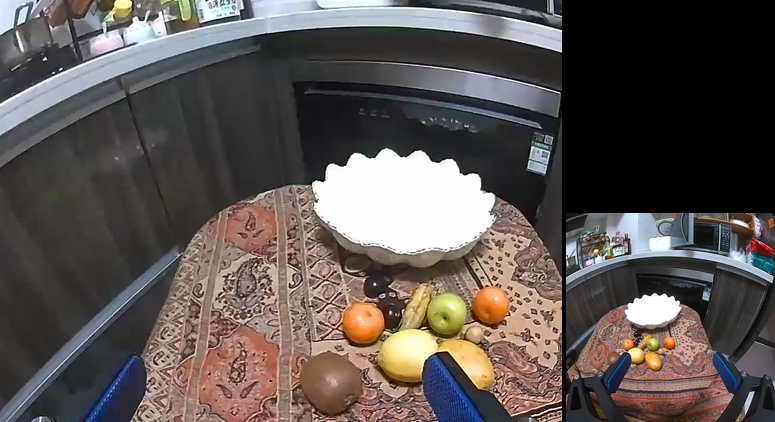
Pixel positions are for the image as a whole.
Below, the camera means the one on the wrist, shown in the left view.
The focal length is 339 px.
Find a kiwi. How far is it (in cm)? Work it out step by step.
Position in the image: (331, 382)
Endpoints: (304, 395), (359, 367)
Span in pixels = sqrt((359 - 304)^2 + (395 - 367)^2) = 62 px
Actual span ≈ 5.8 cm
Depth = focal length * actual span / span in pixels = 339 * 5.8 / 62 = 31.7 cm
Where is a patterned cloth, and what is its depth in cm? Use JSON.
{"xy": [245, 303], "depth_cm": 44.9}
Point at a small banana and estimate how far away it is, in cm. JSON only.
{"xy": [417, 307], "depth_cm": 36.9}
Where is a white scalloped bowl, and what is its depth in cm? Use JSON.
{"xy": [401, 215], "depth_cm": 54.1}
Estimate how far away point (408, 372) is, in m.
0.302
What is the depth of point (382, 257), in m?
0.416
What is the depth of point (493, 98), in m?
0.491
